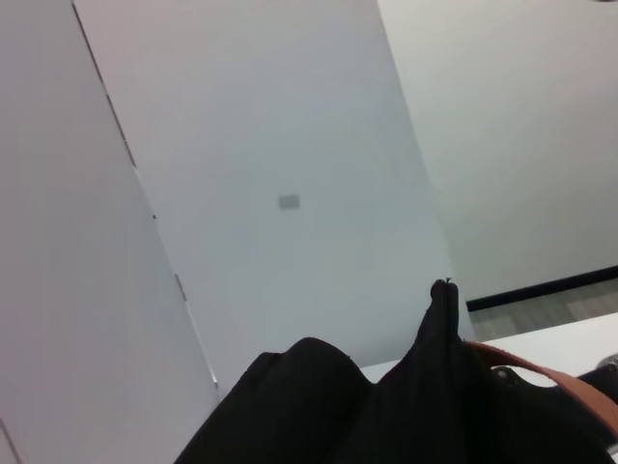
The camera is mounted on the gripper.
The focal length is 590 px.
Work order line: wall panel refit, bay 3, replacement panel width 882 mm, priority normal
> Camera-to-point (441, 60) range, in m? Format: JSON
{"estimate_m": 2.386}
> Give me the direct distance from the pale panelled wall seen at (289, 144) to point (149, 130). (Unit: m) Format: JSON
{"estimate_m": 0.204}
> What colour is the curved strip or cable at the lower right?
Orange-brown
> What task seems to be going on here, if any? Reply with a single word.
Unclear
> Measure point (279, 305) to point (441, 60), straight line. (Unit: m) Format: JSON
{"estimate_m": 1.800}
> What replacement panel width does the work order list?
The work order lists a replacement panel width of 882 mm.
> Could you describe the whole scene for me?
The view is tilted and mostly filled with plain, pale panels or walls, one of which has a small grey rectangle on it. Dark, out-of-focus shapes rise from the bottom edge, with a curved strip beside them at the right. A bit of floor and a dark band along the base of a wall show in the background.
